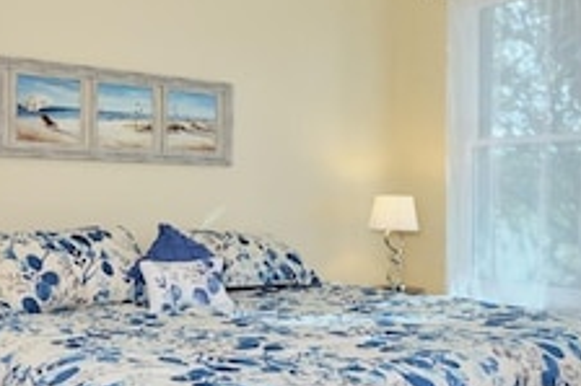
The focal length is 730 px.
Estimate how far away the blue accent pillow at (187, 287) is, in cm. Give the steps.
Endpoints: (143, 300), (232, 299)
Actual span ≈ 35.3 cm
Span in pixels = √((232 - 143)² + (300 - 299)²) = 89 px
Distance from the camera = focal length × actual span / span in pixels = 730 × 35.3 / 89 = 289.5 cm
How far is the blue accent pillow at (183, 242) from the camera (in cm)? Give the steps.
Endpoints: (142, 256), (214, 255)
Actual span ≈ 31.6 cm
Span in pixels = √((214 - 142)² + (256 - 255)²) = 72 px
Distance from the camera = focal length × actual span / span in pixels = 730 × 31.6 / 72 = 320.4 cm
